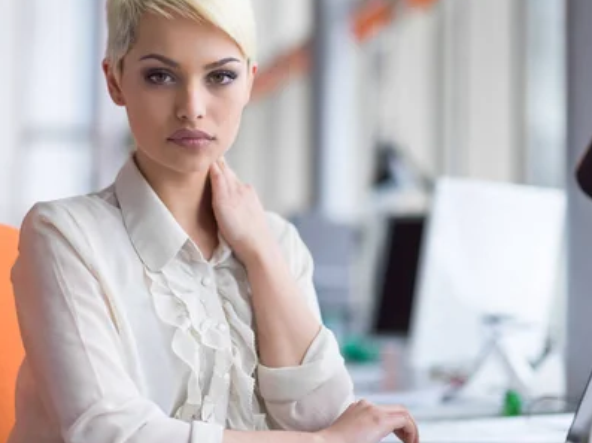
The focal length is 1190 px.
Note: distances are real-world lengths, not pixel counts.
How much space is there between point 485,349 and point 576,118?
57 cm

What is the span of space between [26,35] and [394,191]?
753 cm

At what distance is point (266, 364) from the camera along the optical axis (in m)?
1.60

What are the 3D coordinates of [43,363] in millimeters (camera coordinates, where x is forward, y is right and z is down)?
(1410, -296, 166)

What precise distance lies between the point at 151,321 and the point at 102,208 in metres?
0.17

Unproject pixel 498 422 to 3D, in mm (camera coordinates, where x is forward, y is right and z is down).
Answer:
(2093, 352, 349)

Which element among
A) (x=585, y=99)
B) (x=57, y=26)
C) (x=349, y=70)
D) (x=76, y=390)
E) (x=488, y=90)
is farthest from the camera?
(x=57, y=26)

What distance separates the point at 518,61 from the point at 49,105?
7711 millimetres

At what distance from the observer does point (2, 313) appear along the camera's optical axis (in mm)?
1775

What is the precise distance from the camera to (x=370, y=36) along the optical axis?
6.30 metres

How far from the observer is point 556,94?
4058 mm

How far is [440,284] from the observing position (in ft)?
9.03

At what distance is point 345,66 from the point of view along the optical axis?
6.28 metres

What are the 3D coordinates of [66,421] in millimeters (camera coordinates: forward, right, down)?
(1382, -264, 230)

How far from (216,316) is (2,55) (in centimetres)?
924

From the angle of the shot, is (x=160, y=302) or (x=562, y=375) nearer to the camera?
(x=160, y=302)

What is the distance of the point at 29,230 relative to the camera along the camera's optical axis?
148 centimetres

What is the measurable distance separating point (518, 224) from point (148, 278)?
4.36 ft

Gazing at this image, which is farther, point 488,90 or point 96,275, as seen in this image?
point 488,90

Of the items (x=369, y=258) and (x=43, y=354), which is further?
(x=369, y=258)

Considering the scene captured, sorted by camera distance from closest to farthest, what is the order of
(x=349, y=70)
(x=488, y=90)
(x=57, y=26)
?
(x=488, y=90)
(x=349, y=70)
(x=57, y=26)

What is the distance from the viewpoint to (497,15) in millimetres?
4482

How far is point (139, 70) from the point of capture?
1.51m
